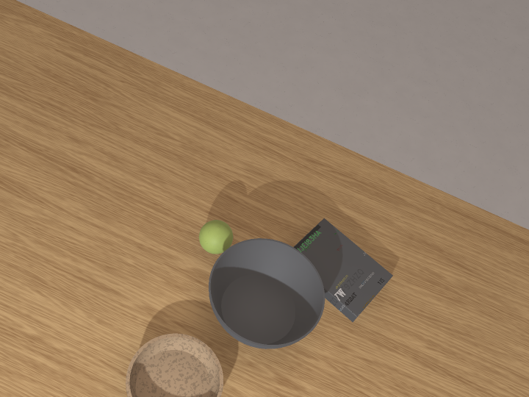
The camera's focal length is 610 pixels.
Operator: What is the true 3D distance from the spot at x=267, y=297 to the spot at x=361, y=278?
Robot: around 118 mm
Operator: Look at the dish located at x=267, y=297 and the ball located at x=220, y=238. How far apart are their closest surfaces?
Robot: around 18 mm
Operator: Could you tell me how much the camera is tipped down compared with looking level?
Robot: around 53 degrees
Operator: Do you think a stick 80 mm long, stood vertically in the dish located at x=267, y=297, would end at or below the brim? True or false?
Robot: false
